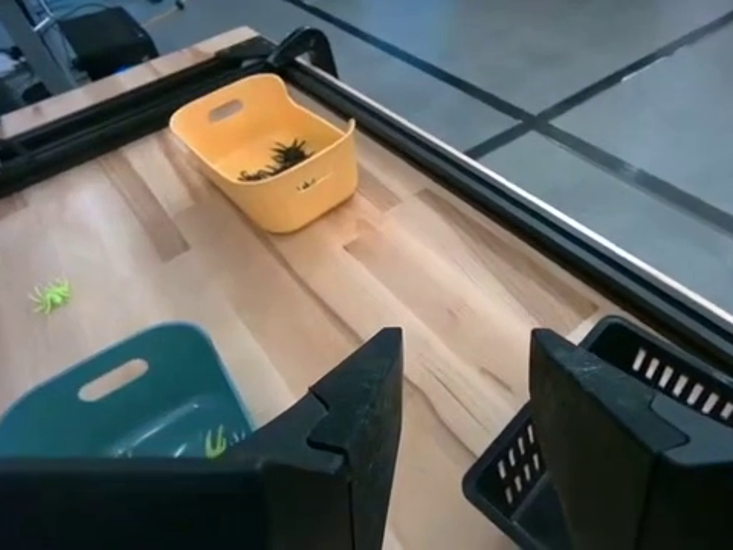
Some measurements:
- How far is the lime green plastic spider at (51, 297) from my fingertips? Measure in millimetres. Answer in a sentence.
- The gap is 385 mm.
- How should I move — left/right, up/down — so the gripper aims at the orange bin at (246, 119)? Measure in millimetres. Answer in a sentence.
- Go 177 mm left and 26 mm up.
- how far in front of the tool tip is the orange bin at (246, 119), along the approach
Measure in millimetres. Tell me briefly.
- About 372 mm, forward only.
